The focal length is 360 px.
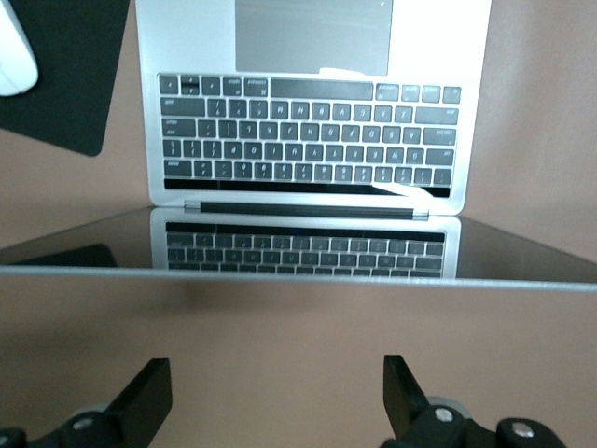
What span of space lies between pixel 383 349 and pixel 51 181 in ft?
1.236

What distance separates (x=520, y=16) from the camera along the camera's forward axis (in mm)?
315

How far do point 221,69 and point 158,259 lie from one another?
0.642ft

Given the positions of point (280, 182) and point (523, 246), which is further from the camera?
point (280, 182)

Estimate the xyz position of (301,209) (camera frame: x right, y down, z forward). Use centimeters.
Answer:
(0.0, -1.8, 34.9)

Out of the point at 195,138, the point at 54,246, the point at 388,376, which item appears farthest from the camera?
the point at 195,138

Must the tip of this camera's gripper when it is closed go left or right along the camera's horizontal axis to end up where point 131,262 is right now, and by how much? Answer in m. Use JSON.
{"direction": "left", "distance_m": 0.080}

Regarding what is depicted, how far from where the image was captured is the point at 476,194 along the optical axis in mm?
352

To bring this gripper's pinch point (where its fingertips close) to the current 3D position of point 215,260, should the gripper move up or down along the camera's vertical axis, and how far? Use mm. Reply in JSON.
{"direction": "up", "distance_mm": 43}

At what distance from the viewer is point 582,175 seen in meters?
0.348

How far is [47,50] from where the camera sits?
1.042 feet

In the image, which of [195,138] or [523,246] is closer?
[523,246]

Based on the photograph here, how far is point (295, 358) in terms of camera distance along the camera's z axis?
0.392m

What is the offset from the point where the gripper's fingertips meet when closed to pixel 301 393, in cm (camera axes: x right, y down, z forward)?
(1.1, 12.2, 23.8)

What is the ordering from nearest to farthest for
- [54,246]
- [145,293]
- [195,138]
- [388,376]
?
1. [388,376]
2. [54,246]
3. [195,138]
4. [145,293]

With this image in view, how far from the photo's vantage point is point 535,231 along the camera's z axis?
1.183 ft

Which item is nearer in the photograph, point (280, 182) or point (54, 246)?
point (54, 246)

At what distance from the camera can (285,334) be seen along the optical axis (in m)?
0.385

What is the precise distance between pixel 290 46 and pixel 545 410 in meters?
0.476

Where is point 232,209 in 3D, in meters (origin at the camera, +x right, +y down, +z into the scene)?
(-0.066, -0.018, 0.349)

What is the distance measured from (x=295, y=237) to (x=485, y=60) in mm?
238

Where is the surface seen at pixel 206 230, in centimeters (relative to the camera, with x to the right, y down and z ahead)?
(-7.5, 0.2, 28.6)

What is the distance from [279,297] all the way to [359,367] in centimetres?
12.0

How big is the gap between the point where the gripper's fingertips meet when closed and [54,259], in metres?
0.136

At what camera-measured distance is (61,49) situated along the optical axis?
318 millimetres

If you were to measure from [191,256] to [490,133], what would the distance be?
29.3cm

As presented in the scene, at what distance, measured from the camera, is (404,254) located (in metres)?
0.230
